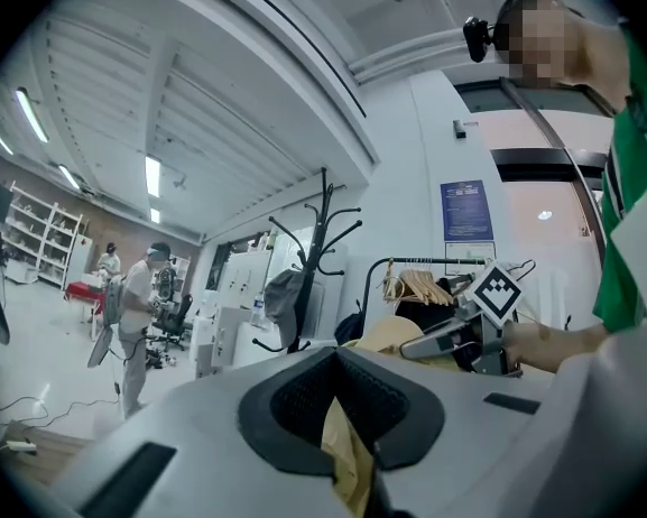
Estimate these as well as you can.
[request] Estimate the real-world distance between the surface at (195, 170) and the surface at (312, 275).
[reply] 105.6 inches.
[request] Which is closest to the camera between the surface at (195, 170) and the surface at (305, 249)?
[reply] The surface at (305, 249).
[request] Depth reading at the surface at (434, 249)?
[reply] 36.9 inches.
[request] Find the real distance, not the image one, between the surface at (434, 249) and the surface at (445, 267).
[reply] 5.3 inches.
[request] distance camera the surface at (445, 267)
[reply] 33.9 inches.
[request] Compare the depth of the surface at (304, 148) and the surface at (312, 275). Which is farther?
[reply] The surface at (304, 148).
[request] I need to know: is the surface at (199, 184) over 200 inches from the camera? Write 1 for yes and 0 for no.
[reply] 0
